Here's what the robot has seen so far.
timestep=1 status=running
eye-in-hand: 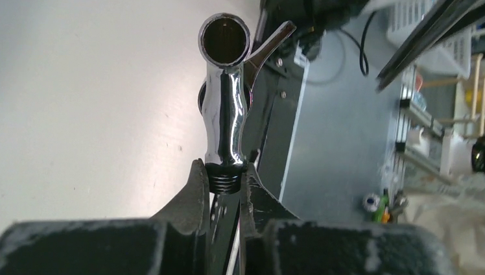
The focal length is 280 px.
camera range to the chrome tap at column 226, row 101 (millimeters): 115
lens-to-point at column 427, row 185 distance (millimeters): 872
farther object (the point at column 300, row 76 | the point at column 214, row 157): point at column 300, row 76
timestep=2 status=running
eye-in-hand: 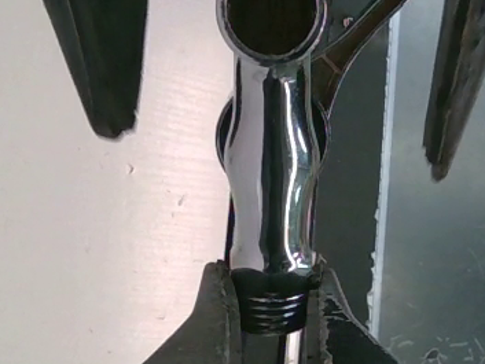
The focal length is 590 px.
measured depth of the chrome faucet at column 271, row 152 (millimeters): 116
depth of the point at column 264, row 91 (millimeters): 111
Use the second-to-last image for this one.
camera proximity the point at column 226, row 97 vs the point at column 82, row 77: point at column 226, row 97
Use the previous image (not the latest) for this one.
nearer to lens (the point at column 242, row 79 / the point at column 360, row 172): point at column 242, row 79
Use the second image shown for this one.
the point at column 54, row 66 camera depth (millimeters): 363
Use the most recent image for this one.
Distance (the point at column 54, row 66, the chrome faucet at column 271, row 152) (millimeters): 280
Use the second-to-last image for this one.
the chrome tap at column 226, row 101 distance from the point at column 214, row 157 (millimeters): 27
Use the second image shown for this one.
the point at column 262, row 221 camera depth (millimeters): 122
